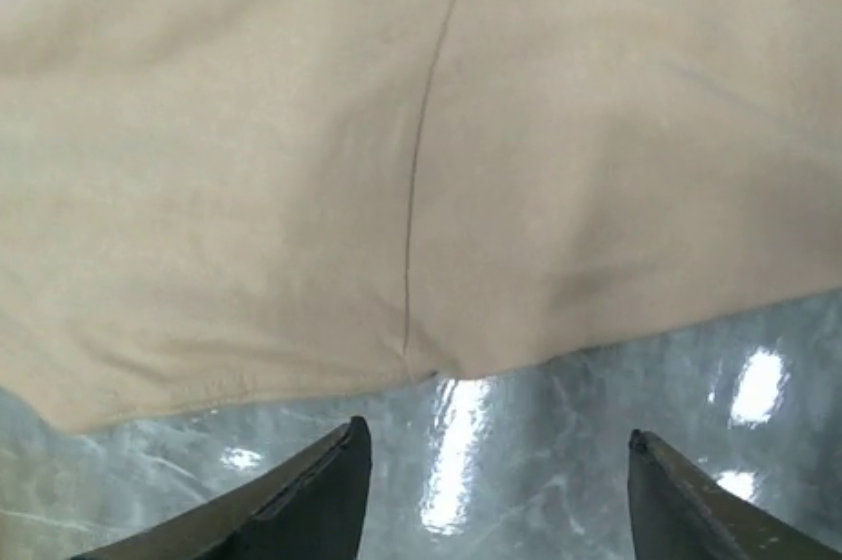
(1) What's the z-distance of the tan cloth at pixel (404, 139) from the camera, in centimetres?
Solution: 26.8
(2) If I wanted my jaws lined up with the tan cloth, how far would I slide sideways, in centimetres? Positive means right.
Solution: -4.2
